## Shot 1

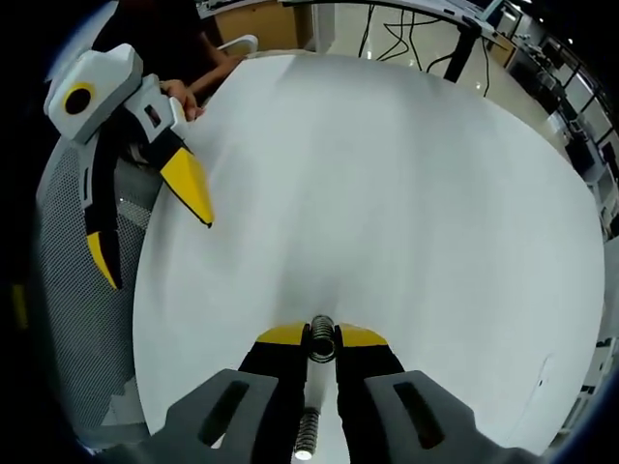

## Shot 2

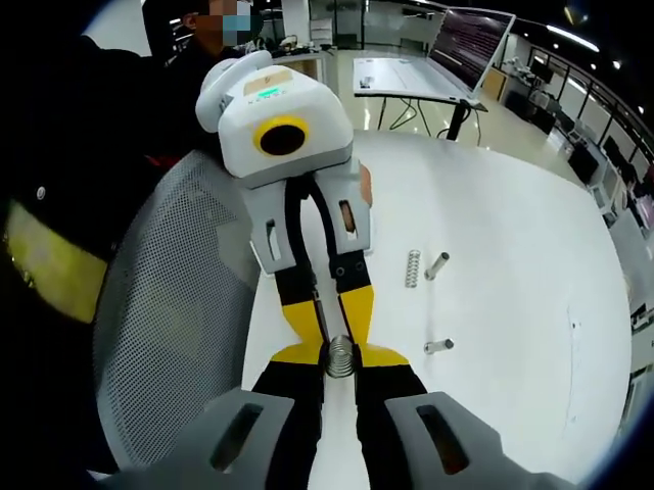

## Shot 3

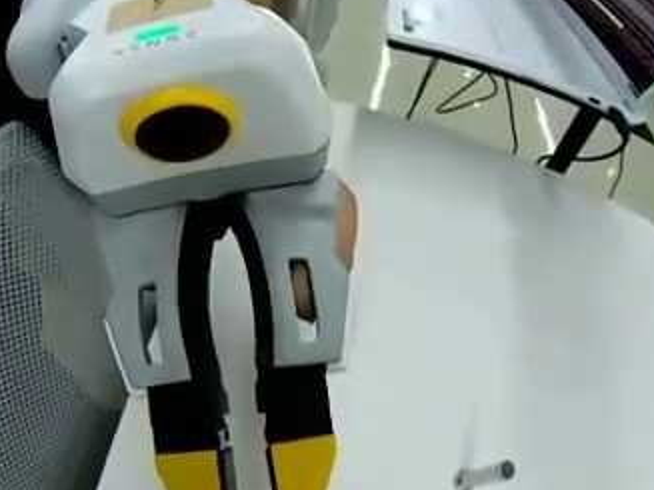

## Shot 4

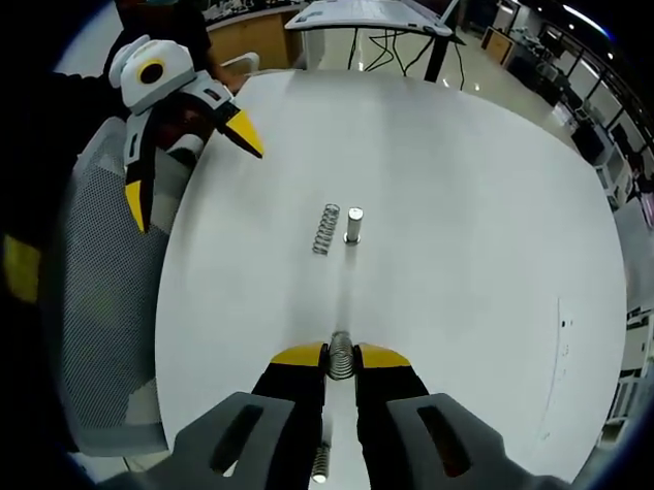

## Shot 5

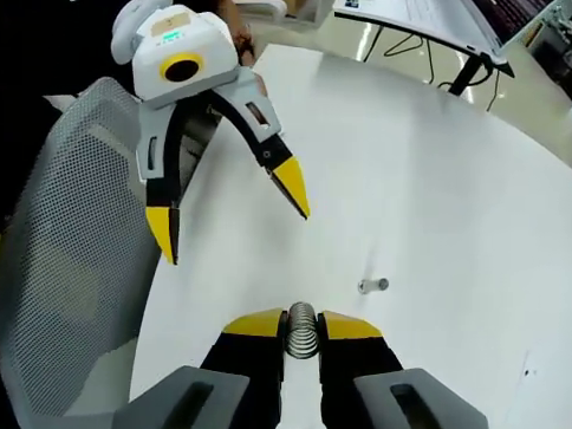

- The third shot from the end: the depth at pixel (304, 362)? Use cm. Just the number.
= 12.5
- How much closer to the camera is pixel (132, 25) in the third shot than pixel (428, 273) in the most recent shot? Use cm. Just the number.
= 18.1
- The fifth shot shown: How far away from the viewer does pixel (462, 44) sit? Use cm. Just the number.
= 21.1
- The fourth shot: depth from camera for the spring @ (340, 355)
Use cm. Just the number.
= 10.6
